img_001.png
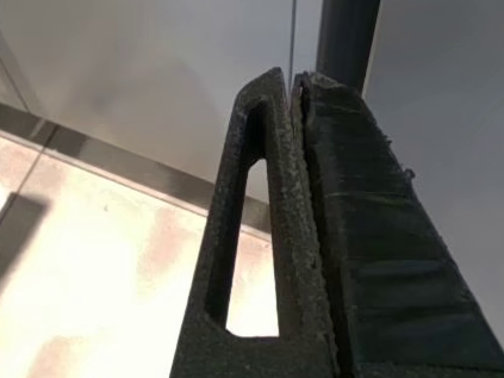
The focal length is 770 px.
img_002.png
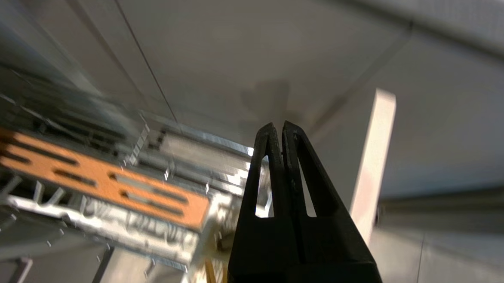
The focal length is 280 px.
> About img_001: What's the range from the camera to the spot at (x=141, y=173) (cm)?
93.9 cm
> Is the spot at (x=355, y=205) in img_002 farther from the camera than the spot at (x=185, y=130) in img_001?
No
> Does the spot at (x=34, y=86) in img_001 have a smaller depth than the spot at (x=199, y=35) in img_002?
No
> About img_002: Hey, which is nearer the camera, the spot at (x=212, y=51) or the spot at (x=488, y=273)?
The spot at (x=212, y=51)
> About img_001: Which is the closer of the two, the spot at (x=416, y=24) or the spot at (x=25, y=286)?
The spot at (x=416, y=24)
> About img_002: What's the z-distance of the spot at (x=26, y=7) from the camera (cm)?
30.7 cm
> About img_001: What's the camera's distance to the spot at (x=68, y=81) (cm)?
76.4 cm
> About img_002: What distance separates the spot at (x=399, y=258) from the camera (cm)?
92.3 cm
